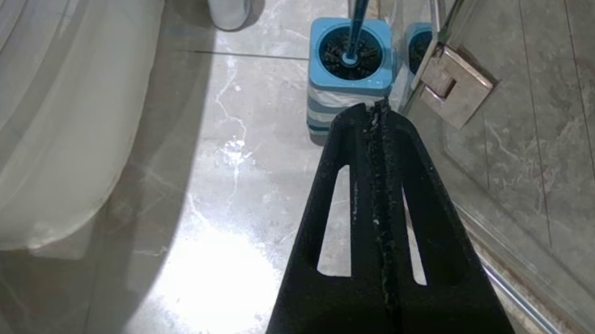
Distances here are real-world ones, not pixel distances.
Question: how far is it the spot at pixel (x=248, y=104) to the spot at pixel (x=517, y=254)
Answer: 43.2 centimeters.

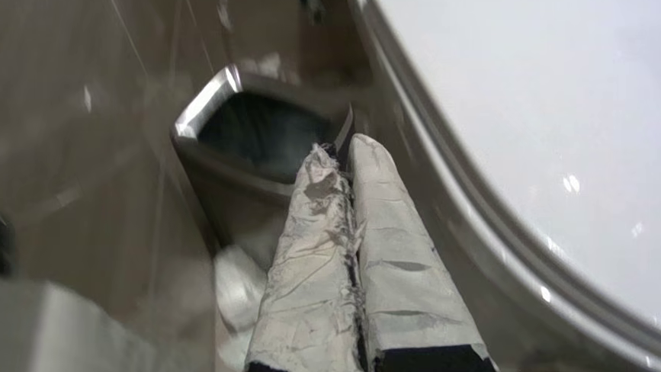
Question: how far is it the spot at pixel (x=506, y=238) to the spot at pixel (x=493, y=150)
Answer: 7.8 centimeters.

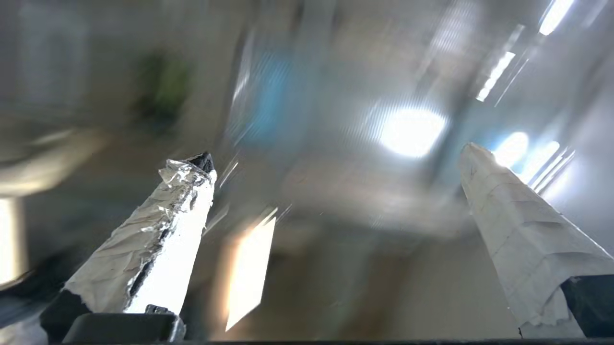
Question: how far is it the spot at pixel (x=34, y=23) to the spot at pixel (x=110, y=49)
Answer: 13.8 centimeters.

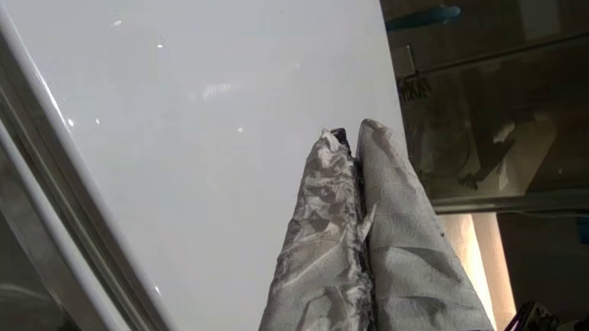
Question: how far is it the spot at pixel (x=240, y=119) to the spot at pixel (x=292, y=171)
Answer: 6.8 centimeters.

